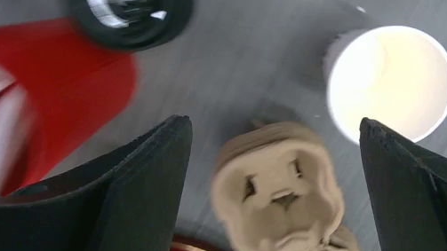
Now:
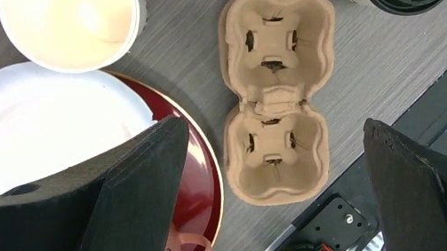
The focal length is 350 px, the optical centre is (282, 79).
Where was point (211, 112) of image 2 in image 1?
hidden
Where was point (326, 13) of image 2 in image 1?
[317, 156]
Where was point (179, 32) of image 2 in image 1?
[187, 178]
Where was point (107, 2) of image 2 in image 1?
hidden
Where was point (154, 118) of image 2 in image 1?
out of view
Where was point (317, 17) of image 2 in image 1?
[310, 157]
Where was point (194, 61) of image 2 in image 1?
[210, 199]
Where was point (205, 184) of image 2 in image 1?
out of view
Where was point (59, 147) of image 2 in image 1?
out of view
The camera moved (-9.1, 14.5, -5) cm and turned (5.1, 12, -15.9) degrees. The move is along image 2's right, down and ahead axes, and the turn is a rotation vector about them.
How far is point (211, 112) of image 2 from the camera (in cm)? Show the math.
Same point in image 1: hidden, so can't triangulate
Estimated depth ≈ 40.2 cm
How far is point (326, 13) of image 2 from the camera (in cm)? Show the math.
Same point in image 1: (317, 156)
Lens distortion: small
With the camera's turn undone = (317, 156) rotated by (-5.1, -12, 15.9) degrees = (217, 186)
Disparity in y = 186 - 13 = 173 px
Pixels from centre = 186 - 79 = 107 px
Depth = (focal length · move down - pixels from centre · move ahead) / disparity = (350 · 14.5 - 107 · (-5)) / 173 = (5075 - (-535)) / 173 = 5610 / 173 = 32.4 cm
